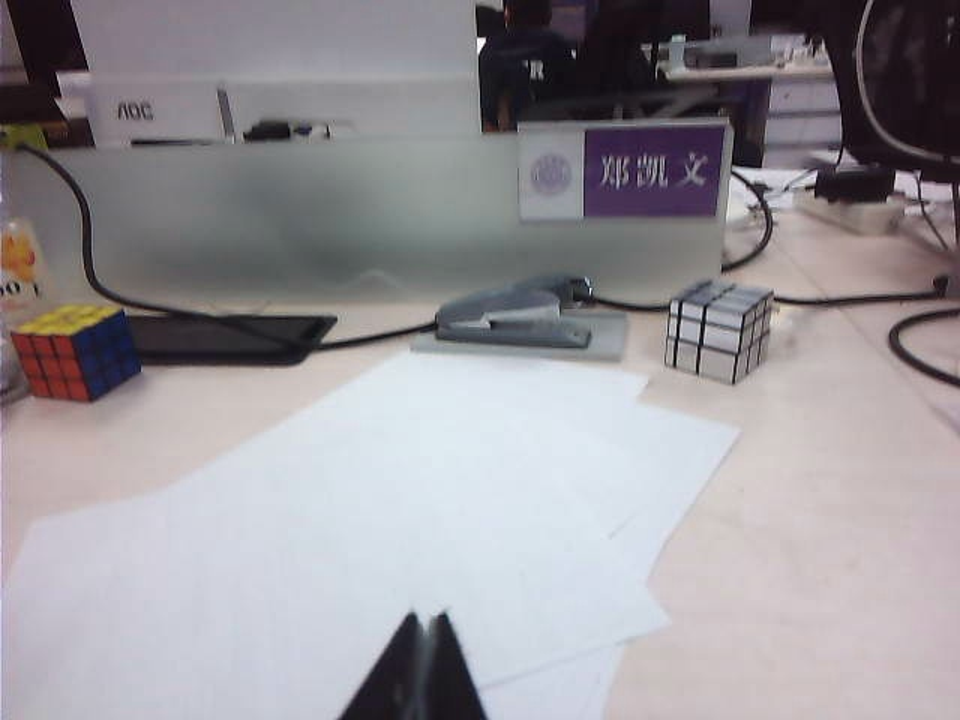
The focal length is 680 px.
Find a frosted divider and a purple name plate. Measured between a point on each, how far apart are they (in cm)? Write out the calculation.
Frosted divider: at (300, 209), depth ≈ 67.4 cm
Purple name plate: at (624, 171), depth ≈ 60.5 cm
Gap in the image plane ≈ 30.6 cm
Depth gap = 67.4 - 60.5 = 6.9 cm
Total distance = √(gap in the image plane² + depth gap²) = √(30.6² + 6.9²) = 31.4 cm
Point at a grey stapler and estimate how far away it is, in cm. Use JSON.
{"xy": [518, 315], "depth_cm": 57.3}
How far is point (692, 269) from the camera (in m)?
0.64
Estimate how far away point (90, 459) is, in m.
0.46
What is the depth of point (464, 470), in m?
0.42
